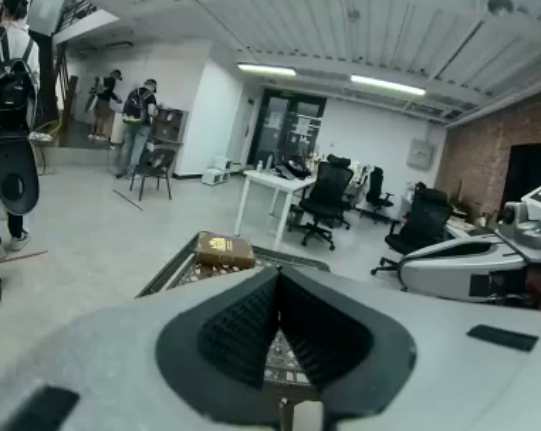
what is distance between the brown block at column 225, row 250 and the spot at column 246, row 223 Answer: ~207 cm
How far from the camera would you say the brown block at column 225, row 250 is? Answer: ~82 cm
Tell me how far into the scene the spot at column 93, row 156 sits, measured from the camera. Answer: ~297 cm
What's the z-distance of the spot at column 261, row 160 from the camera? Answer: ~234 cm
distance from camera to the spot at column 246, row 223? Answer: ~288 cm
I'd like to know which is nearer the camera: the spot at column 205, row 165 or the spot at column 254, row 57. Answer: the spot at column 254, row 57
